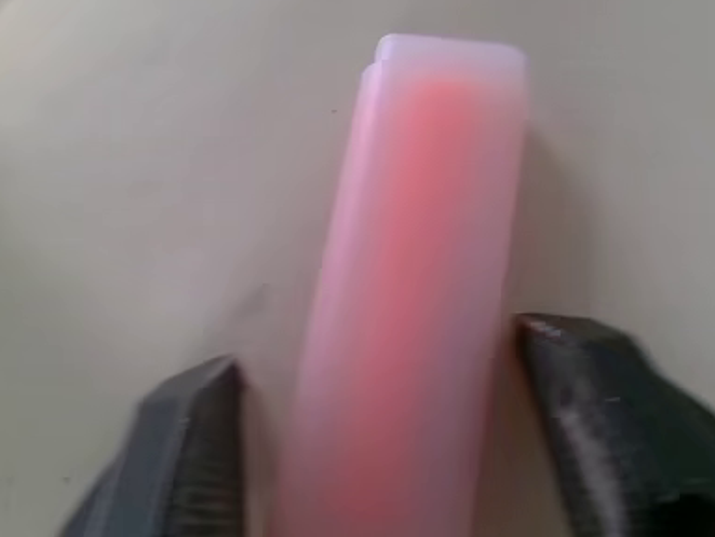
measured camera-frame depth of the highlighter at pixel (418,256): 9.6 centimetres
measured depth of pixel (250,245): 10.8 centimetres
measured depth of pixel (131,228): 11.1 centimetres
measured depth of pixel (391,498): 8.5 centimetres
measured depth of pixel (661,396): 7.6 centimetres
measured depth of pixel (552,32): 11.9 centimetres
